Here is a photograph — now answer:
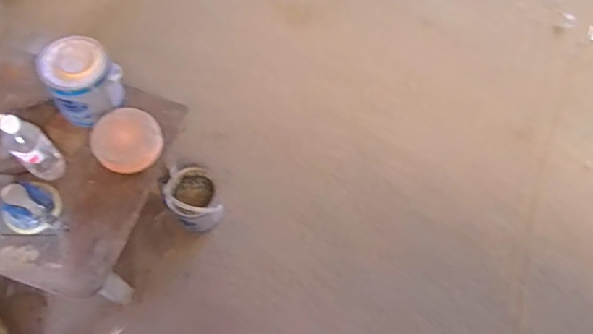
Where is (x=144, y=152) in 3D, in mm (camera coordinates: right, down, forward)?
(-361, -35, 1154)

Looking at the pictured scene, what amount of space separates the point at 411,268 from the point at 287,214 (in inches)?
17.03

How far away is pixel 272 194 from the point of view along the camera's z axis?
1.62 metres

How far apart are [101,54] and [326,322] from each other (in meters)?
0.99

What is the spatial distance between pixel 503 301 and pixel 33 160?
1.35 meters

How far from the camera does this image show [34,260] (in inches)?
43.12

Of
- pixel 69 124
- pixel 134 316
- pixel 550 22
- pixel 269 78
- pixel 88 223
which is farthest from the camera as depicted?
pixel 550 22

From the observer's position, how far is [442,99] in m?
1.84

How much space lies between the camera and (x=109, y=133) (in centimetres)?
111.8

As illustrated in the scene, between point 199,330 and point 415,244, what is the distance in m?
0.73

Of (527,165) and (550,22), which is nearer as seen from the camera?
(527,165)

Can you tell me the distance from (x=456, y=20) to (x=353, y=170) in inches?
32.90

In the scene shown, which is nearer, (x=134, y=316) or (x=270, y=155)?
(x=134, y=316)

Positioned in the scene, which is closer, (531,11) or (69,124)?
(69,124)

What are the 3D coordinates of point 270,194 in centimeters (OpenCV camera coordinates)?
(-8.8, 9.3, 162.3)

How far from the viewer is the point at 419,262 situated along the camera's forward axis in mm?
1560

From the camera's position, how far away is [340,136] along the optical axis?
5.681ft

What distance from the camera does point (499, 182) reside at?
169.4 cm

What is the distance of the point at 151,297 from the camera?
1485 mm

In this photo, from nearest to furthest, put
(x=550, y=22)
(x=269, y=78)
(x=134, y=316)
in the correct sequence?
(x=134, y=316), (x=269, y=78), (x=550, y=22)

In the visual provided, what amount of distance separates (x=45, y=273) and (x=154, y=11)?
1182mm

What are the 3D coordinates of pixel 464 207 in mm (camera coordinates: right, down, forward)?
(571, 136, 1652)

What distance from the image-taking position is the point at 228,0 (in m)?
2.01
